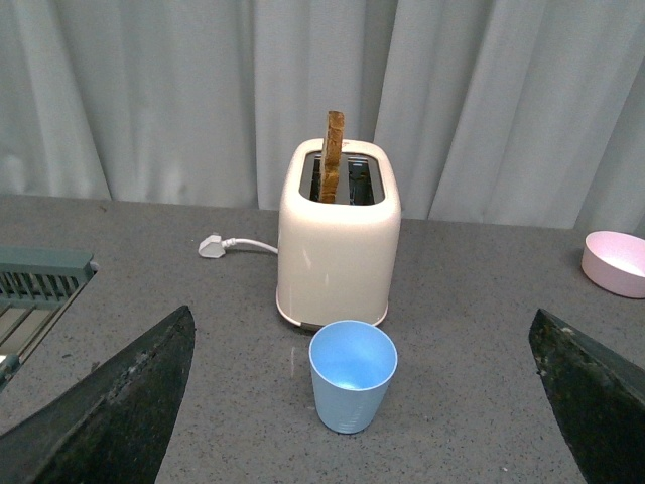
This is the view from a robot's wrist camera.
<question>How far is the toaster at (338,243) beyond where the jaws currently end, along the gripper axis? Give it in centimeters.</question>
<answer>27.4</answer>
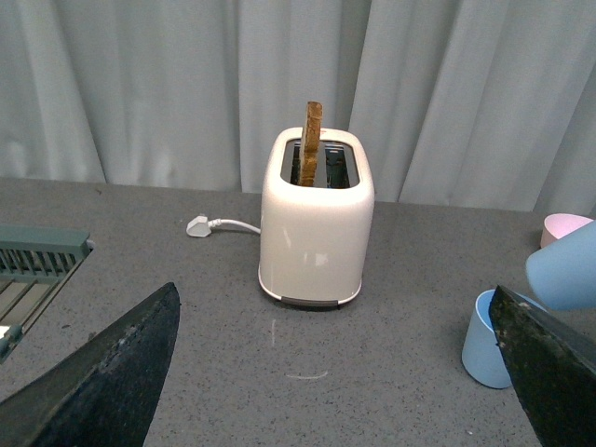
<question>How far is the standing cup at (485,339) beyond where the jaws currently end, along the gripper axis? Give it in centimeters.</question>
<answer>18.7</answer>
